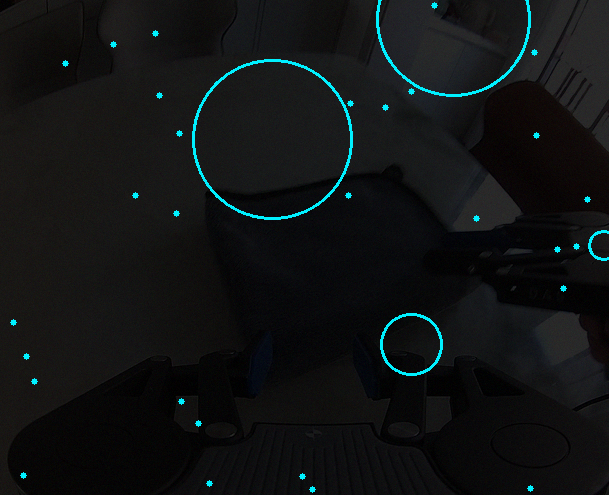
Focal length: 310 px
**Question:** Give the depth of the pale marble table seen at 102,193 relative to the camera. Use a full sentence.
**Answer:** Looking through the camera, the pale marble table seen at 102,193 is about 9.7 inches away.

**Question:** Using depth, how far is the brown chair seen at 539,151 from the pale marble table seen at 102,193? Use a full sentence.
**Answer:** From the brown chair seen at 539,151 to the pale marble table seen at 102,193 it is 34.5 inches.

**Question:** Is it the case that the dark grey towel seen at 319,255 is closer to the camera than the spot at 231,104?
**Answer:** yep

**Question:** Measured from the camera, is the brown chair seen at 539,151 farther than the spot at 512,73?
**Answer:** nope

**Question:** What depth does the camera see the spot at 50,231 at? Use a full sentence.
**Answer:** The estimated depth of the spot at 50,231 from the camera is 8.3 inches.

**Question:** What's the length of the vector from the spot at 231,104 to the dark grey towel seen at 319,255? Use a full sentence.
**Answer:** The distance from the spot at 231,104 to the dark grey towel seen at 319,255 is 10.5 inches.

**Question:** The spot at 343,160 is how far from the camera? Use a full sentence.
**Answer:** Looking through the camera, the spot at 343,160 is about 13.0 inches away.

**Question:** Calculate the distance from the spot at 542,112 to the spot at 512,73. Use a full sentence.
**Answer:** The distance of the spot at 542,112 from the spot at 512,73 is about 56.5 inches.

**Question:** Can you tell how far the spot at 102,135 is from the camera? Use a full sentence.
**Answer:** From where the picture was taken, the spot at 102,135 is about 11.8 inches away.

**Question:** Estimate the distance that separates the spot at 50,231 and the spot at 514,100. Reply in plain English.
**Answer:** Straight-line distance, the spot at 50,231 to the spot at 514,100: 37.4 inches.

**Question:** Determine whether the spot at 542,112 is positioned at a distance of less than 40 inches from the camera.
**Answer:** yep

